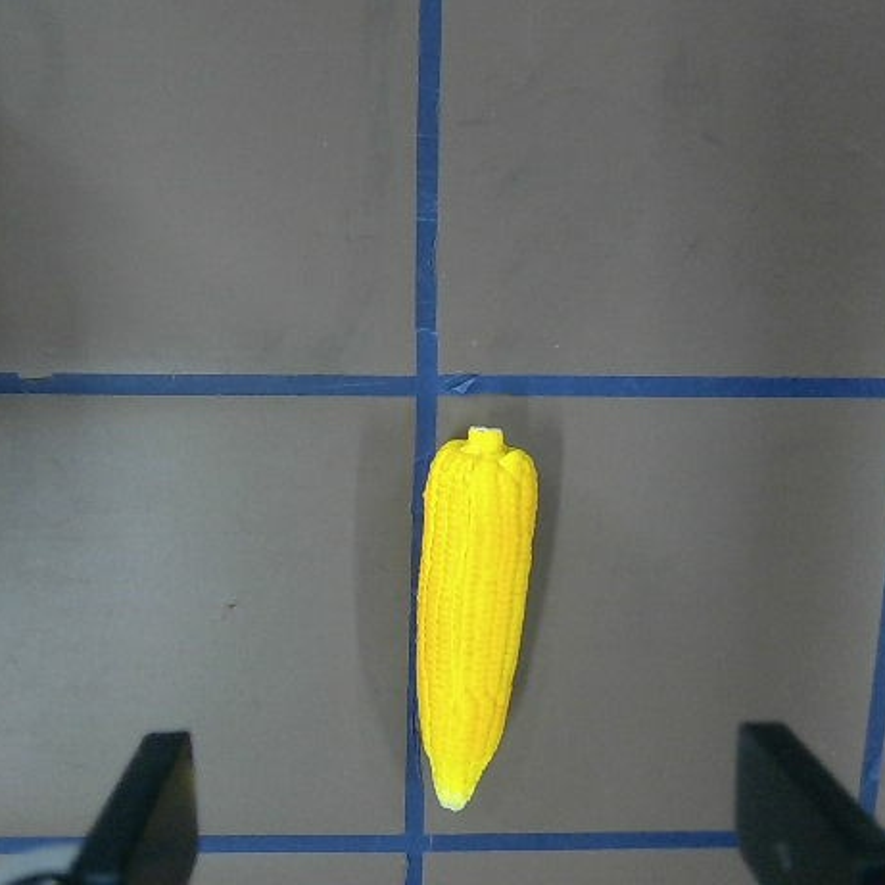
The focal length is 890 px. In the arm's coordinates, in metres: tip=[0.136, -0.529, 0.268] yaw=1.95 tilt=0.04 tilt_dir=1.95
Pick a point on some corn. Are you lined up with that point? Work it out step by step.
Corn: at (480, 496)
Spot straight below the gripper: (402, 490)
Gap right in the picture ~ 0.032 m
Gap up in the picture ~ 0.004 m
Picture right, in the arm's axes = (cos(yaw), sin(yaw)) = (cos(1.95), sin(1.95)) = (-0.370, 0.929)
Picture up, in the arm's axes = (-sin(yaw), cos(yaw)) = (-0.929, -0.370)
Move = gap right * picture right + gap up * picture up = 0.032 * (-0.370, 0.929) + 0.004 * (-0.929, -0.370) = (-0.016, 0.028) m
New position = tip + move = (0.136, -0.529) + (-0.016, 0.028) = (0.120, -0.501) m
Distance to move = sqrt((-0.016)**2 + 0.028**2) = 0.032 m
Lined up (within 0.02 m)? 0.032 >= 0.02, so no
